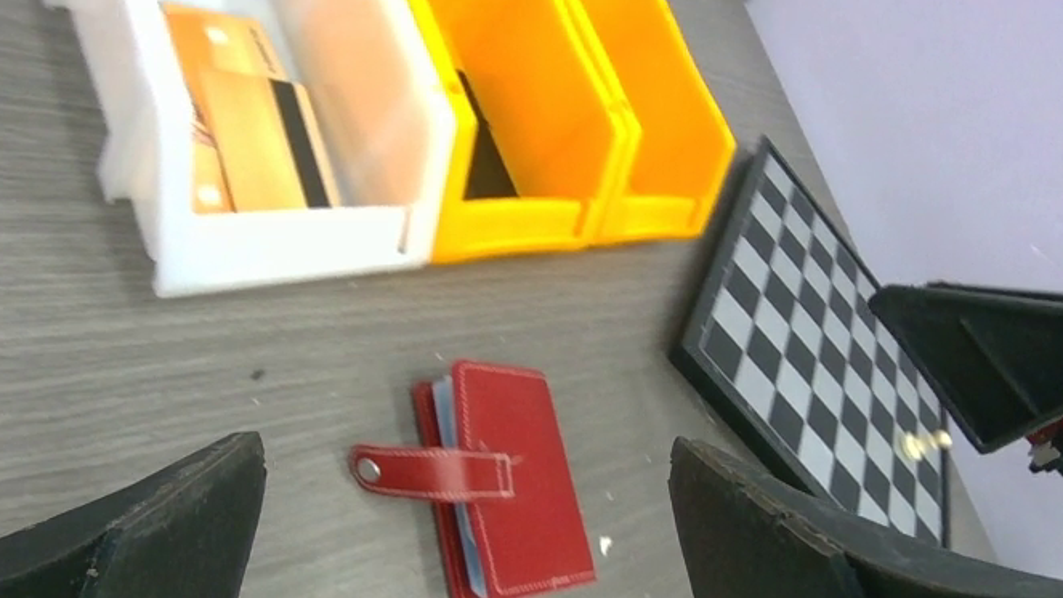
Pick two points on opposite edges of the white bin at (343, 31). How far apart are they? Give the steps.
Real size ~ 13.0 cm
Edges: (106, 140), (445, 98)
Size in the image = sqrt((445 - 106)**2 + (140 - 98)**2) = 342 px
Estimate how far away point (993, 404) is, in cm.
27.2
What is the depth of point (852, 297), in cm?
61.6
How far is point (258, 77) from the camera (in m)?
0.325
